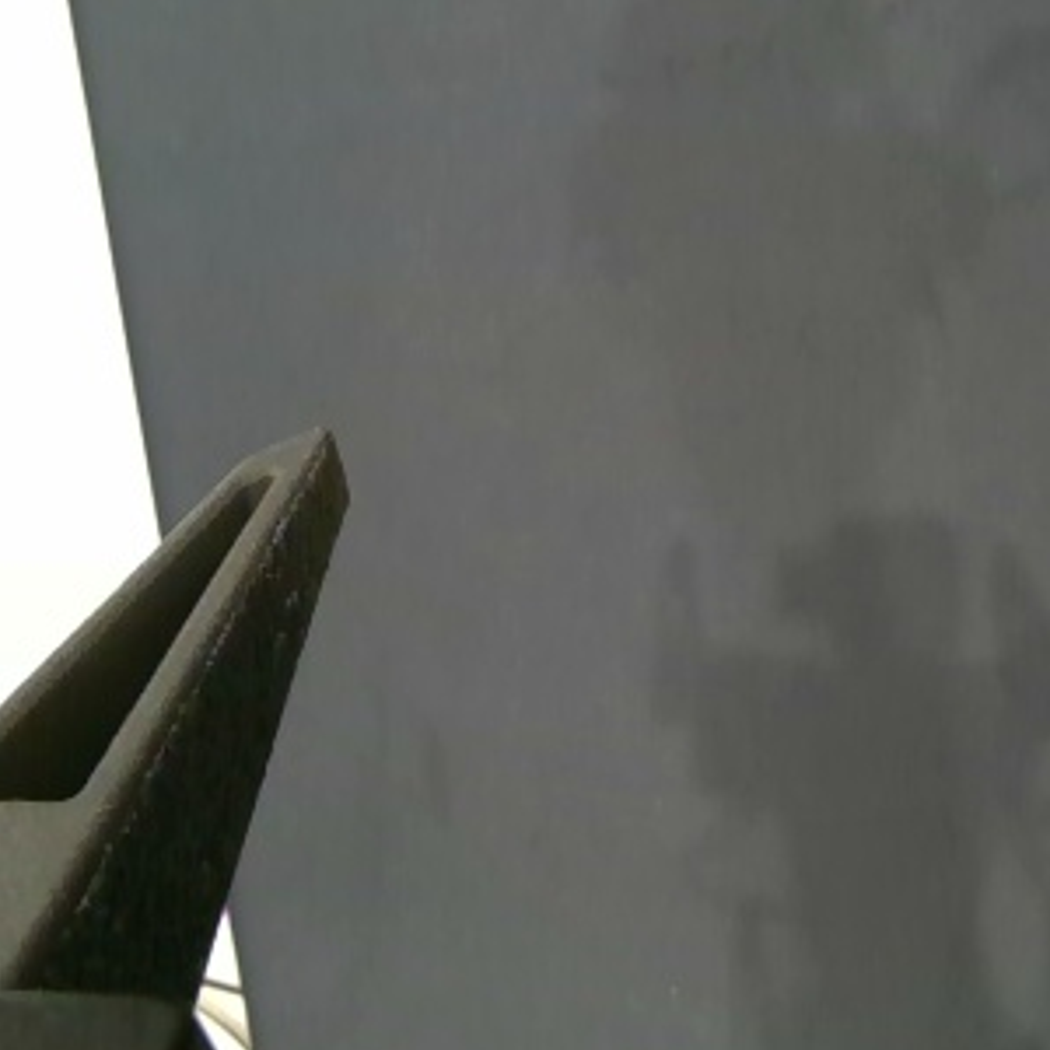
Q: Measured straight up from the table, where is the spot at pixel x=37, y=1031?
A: ~32.0 cm
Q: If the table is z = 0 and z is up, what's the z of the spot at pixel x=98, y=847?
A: ~30.9 cm
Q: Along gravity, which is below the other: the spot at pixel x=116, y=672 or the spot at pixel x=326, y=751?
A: The spot at pixel x=326, y=751
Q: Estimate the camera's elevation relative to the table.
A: ~37.6 cm
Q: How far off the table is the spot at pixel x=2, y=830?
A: ~31.0 cm
